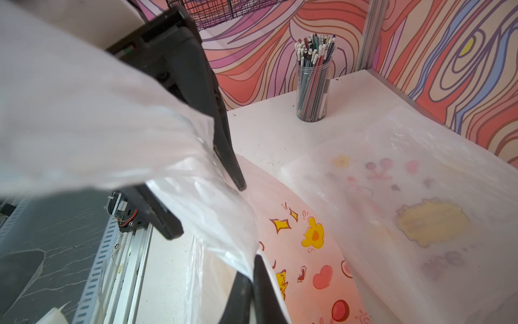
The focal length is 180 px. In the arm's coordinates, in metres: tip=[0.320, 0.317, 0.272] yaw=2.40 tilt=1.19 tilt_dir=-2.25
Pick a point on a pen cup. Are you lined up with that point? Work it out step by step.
Pen cup: at (313, 77)
Spot straight below the gripper: (275, 311)
Gap right in the picture ≈ 0.132 m
Gap up in the picture ≈ 0.402 m
Picture right, in the arm's axes = (cos(yaw), sin(yaw)) = (cos(2.40), sin(2.40)) = (-0.737, 0.675)
Picture up, in the arm's axes = (-sin(yaw), cos(yaw)) = (-0.675, -0.737)
Move = gap right × picture right + gap up × picture up = 0.132 × (-0.737, 0.675) + 0.402 × (-0.675, -0.737) = (-0.369, -0.207) m
Target = tip + move = (0.320, 0.317) + (-0.369, -0.207) = (-0.049, 0.110) m
Length of the move = √((-0.369)² + (-0.207)²) = 0.423 m
Lined up (within 0.02 m)? 0.423 ≥ 0.02, so no
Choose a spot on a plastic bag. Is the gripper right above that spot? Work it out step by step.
Plastic bag: at (411, 193)
Spot straight below the gripper: (275, 311)
Gap right in the picture ≈ 0.273 m
Gap up in the picture ≈ 0.164 m
Picture right, in the arm's axes = (cos(yaw), sin(yaw)) = (cos(2.40), sin(2.40)) = (-0.737, 0.675)
Picture up, in the arm's axes = (-sin(yaw), cos(yaw)) = (-0.675, -0.737)
Move = gap right × picture right + gap up × picture up = 0.273 × (-0.737, 0.675) + 0.164 × (-0.675, -0.737) = (-0.312, 0.063) m
Target = tip + move = (0.320, 0.317) + (-0.312, 0.063) = (0.008, 0.380) m
Length of the move = √((-0.312)² + 0.063²) = 0.318 m
Lined up (within 0.02 m)? 0.318 ≥ 0.02, so no
